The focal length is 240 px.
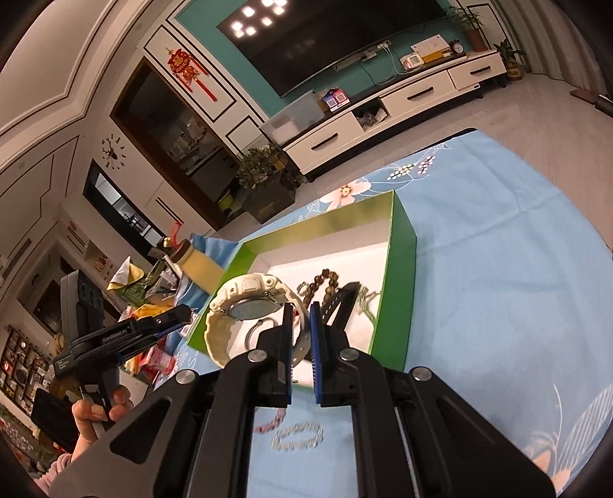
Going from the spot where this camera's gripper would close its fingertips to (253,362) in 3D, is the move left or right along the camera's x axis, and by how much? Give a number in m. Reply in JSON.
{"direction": "left", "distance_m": 0.018}

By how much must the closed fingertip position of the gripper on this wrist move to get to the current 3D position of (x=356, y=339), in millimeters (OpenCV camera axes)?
(54, 56, 97)

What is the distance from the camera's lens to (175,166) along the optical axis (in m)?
2.453

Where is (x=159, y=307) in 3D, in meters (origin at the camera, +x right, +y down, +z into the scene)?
(-0.400, 0.162, 0.556)

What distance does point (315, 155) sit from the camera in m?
1.717

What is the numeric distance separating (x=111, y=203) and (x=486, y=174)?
194.39 inches

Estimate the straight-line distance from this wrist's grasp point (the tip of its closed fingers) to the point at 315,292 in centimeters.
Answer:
18.9

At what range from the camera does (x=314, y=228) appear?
0.320m

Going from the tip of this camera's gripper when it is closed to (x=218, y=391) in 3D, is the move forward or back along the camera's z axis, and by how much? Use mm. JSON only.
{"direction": "back", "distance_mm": 70}

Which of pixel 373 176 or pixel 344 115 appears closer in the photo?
pixel 373 176

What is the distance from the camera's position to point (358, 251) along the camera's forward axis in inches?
12.37

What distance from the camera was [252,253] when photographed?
0.413m

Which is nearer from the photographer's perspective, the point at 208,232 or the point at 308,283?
the point at 308,283

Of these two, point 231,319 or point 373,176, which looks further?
point 373,176

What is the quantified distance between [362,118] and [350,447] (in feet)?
6.013

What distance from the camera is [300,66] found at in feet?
4.772

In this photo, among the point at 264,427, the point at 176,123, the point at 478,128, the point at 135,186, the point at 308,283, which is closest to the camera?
the point at 264,427

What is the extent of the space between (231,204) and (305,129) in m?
2.000

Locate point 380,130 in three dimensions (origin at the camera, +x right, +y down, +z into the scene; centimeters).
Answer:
(56.8, -87.8, 151.6)

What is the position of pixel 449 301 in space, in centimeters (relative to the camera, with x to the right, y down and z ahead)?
(13.8, 4.9, 18.7)

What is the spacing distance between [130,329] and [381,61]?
2.133m

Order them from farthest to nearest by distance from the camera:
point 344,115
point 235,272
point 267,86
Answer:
point 267,86, point 344,115, point 235,272

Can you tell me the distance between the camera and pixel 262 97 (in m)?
1.690

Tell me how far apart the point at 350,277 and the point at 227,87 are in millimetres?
2091

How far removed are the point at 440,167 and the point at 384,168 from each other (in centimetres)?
12.0

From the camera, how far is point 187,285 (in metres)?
0.508

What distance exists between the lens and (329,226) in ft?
1.008
